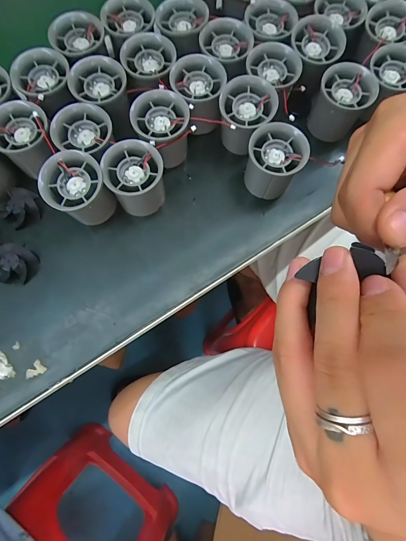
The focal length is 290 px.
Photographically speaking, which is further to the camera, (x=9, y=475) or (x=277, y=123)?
(x=9, y=475)

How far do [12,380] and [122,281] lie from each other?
133 millimetres

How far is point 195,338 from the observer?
102.0 cm

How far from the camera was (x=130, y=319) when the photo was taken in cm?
28.3

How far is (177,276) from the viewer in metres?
0.298

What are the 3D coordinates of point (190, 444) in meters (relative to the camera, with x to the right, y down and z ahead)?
(-0.017, 0.244, 0.406)

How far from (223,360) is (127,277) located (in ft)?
0.897

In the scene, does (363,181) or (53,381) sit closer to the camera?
(363,181)

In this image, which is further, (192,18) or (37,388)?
(192,18)

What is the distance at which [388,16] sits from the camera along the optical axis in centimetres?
31.9

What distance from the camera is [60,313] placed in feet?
0.927

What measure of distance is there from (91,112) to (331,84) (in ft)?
0.817

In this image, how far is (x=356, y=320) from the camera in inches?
4.25

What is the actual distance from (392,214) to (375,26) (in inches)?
12.83

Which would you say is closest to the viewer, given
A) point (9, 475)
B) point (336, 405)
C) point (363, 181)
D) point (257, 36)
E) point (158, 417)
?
point (336, 405)

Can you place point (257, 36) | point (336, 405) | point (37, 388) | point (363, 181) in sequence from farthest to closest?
point (257, 36), point (37, 388), point (363, 181), point (336, 405)

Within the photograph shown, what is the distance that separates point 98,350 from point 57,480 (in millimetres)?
610

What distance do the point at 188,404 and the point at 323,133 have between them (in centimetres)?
40.2

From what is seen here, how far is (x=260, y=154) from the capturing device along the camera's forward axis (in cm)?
28.5

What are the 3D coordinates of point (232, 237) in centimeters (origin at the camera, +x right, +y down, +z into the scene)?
(3.2, -3.5, 30.9)

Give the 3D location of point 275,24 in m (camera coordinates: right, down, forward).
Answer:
(0.081, -0.275, 0.326)

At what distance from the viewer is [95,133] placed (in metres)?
0.284

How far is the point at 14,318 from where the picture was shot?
28.0cm
